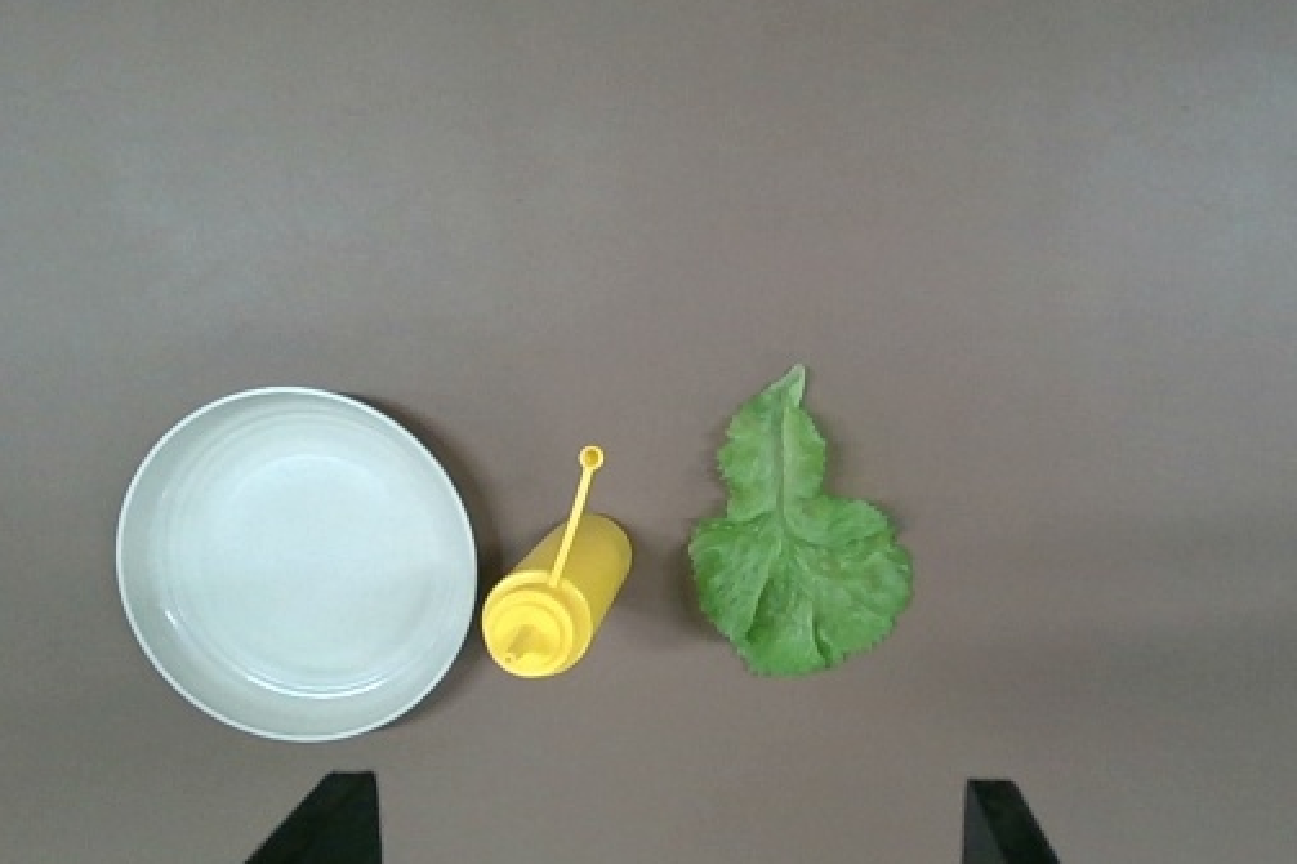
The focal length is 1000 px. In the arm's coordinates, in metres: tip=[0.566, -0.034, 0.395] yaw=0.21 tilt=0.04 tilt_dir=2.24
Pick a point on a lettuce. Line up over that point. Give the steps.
Lettuce: at (800, 545)
Going straight down, the gripper lands at: (732, 492)
Error right in the picture ≈ 0.037 m
Error up in the picture ≈ -0.028 m
Picture right, in the arm's axes = (cos(yaw), sin(yaw)) = (cos(0.21), sin(0.21)) = (0.978, 0.208)
Picture up, in the arm's axes = (-sin(yaw), cos(yaw)) = (-0.208, 0.978)
Move = error right × picture right + error up × picture up = 0.037 × (0.978, 0.208) + (-0.028) × (-0.208, 0.978) = (0.042, -0.020) m
Goal = tip + move = (0.566, -0.034) + (0.042, -0.020) = (0.608, -0.054) m
Distance to move = √(0.042² + (-0.020)²) = 0.047 m
Lined up to begin with (within 0.02 m)? 0.047 ≥ 0.02, so no
